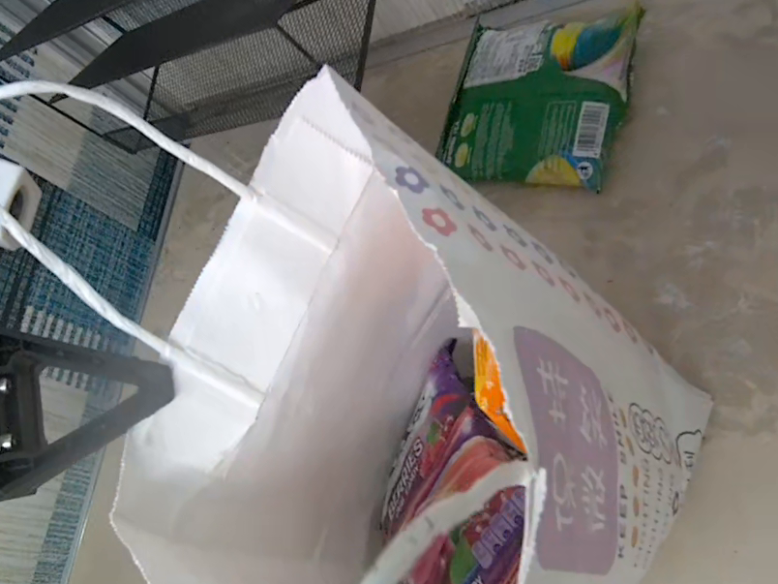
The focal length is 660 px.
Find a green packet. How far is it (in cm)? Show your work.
Location: (542, 102)
Edges: (462, 78), (628, 105)
Apparent size = sqrt((628 - 462)^2 + (105 - 78)^2) = 168 px
Actual size: about 13.5 cm
Depth = focal length * actual size / apparent size = 660 * 13.5 / 168 = 53.0 cm
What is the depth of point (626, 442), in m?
0.250
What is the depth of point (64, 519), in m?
0.802
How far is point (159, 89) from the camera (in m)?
0.765
